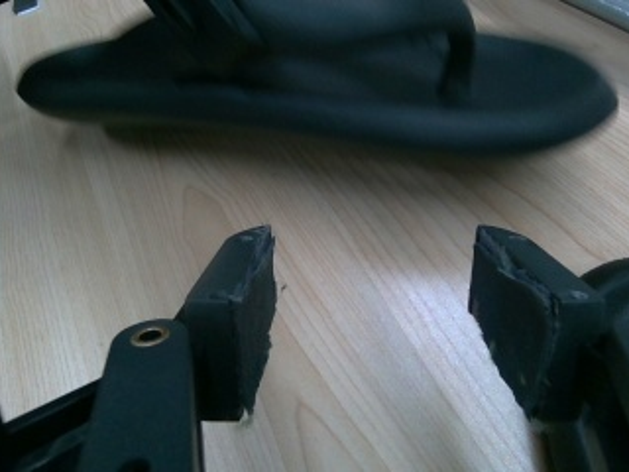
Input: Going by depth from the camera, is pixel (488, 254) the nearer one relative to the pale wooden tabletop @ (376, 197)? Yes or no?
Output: Yes.
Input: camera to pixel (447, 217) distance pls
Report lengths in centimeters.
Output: Depth: 18.5 cm.
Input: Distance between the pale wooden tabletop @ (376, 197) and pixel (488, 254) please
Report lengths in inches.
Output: Close to 4.4 in.
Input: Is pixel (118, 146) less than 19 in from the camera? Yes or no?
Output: Yes.
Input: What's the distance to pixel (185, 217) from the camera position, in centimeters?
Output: The depth is 21.8 cm.
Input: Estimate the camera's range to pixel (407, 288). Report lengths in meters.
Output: 0.172 m.
